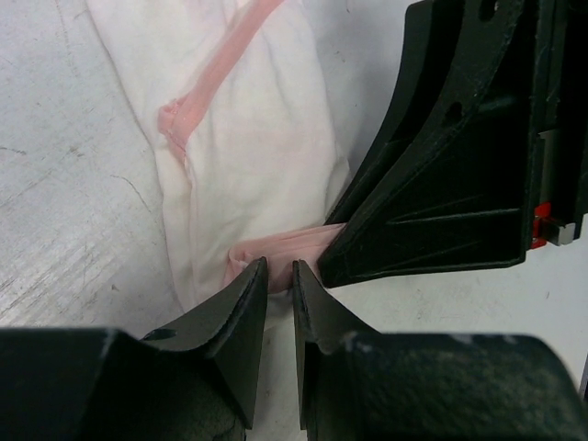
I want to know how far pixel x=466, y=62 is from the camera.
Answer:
11.8 centimeters
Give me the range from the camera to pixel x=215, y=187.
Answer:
14.8 centimeters
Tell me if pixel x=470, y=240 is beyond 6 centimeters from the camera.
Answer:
yep
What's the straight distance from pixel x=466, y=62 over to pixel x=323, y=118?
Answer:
7.4 centimeters
